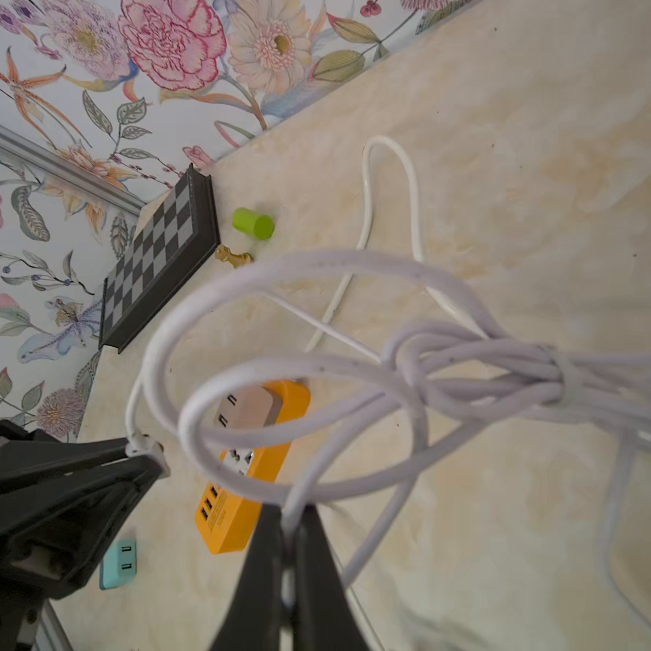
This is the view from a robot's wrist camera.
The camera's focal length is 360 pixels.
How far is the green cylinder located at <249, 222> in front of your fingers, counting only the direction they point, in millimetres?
376 millimetres
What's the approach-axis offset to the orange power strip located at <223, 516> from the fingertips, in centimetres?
15.3 centimetres
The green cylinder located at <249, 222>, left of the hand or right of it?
Left
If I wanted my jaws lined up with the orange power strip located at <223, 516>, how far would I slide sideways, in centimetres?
Left by 5.8 centimetres
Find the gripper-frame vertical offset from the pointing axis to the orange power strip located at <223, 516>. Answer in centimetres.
Down by 21.2 centimetres
